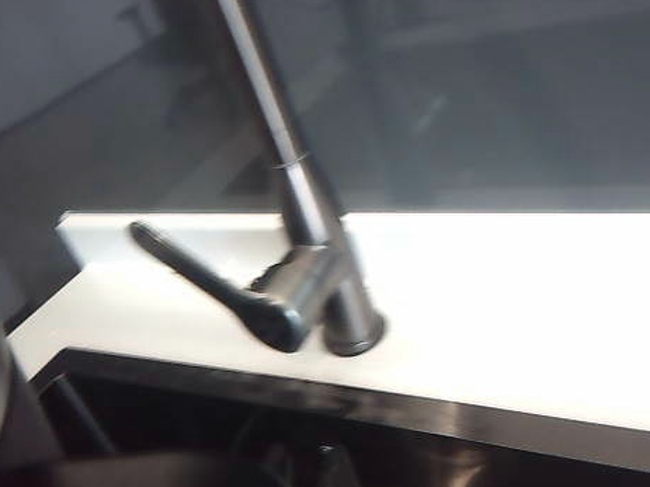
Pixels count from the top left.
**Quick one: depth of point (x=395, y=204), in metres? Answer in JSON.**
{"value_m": 0.456}

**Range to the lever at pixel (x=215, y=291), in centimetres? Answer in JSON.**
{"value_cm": 35.8}

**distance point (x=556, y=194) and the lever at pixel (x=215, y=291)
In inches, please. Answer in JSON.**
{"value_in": 8.6}

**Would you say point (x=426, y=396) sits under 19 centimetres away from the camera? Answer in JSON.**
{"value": false}

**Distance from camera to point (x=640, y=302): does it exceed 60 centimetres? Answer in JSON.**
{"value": false}

